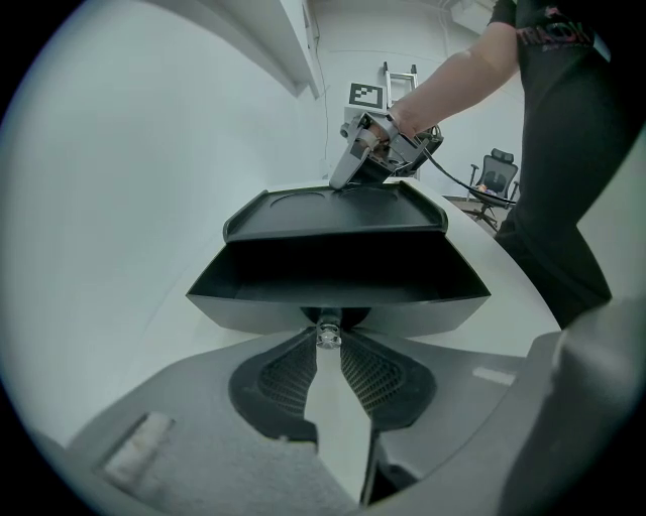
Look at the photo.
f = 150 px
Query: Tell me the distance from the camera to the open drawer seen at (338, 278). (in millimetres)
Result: About 187 millimeters
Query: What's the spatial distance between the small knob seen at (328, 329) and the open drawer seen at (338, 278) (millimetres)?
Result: About 90 millimeters
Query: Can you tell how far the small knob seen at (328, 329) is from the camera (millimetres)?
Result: About 102 millimeters
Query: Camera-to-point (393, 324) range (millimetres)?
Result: About 122 millimeters
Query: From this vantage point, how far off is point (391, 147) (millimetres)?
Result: About 193 millimeters
